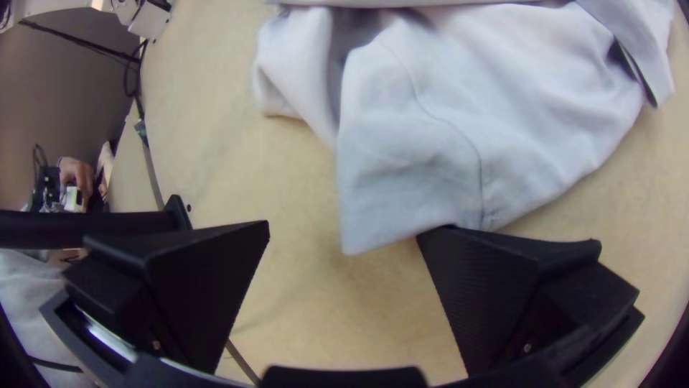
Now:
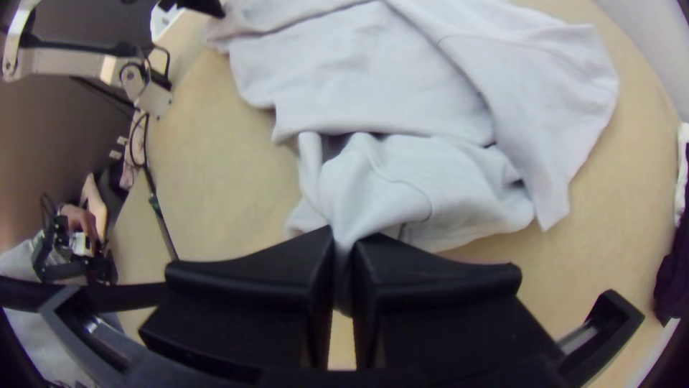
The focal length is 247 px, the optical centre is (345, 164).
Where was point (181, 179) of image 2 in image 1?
[168, 90]
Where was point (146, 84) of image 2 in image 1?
[140, 5]
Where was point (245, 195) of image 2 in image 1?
[236, 81]
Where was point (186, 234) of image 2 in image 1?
[167, 154]
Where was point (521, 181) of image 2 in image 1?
[616, 42]
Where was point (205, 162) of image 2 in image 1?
[195, 60]
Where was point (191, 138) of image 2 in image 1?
[184, 43]
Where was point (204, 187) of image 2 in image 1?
[190, 90]
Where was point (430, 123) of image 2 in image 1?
out of view
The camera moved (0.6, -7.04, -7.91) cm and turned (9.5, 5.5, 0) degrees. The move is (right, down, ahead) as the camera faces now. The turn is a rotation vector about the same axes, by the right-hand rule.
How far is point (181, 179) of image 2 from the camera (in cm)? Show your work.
Match in image 1: (168, 90)
Lens distortion: too large to triangulate
Estimated depth ≈ 29.3 cm
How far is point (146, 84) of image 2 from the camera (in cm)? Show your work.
Match in image 1: (140, 5)
Lens distortion: too large to triangulate
Estimated depth ≈ 30.3 cm
